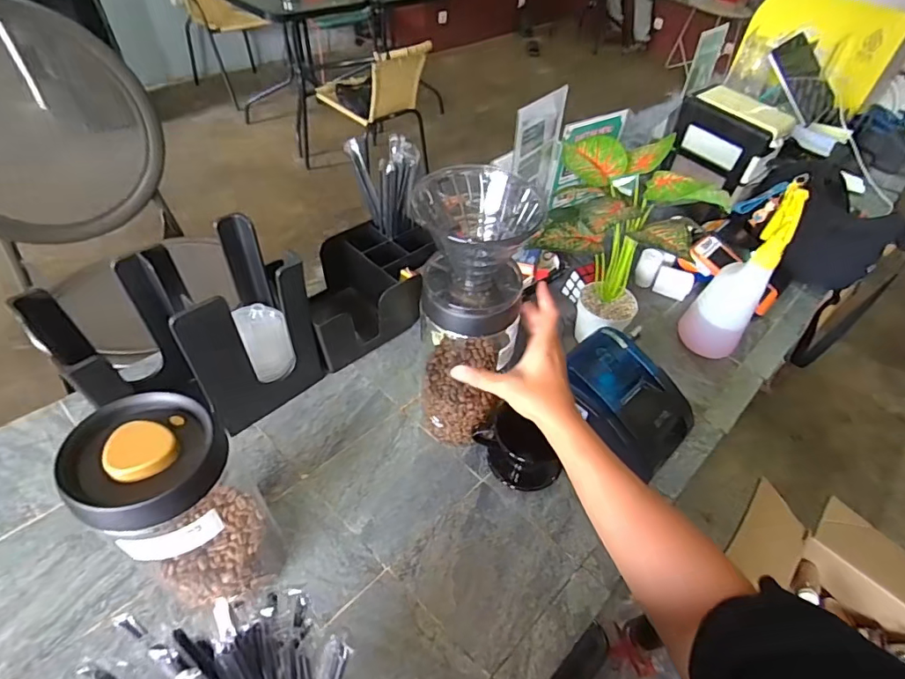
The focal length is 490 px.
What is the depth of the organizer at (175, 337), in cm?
56.3
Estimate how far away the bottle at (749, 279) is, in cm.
72.0
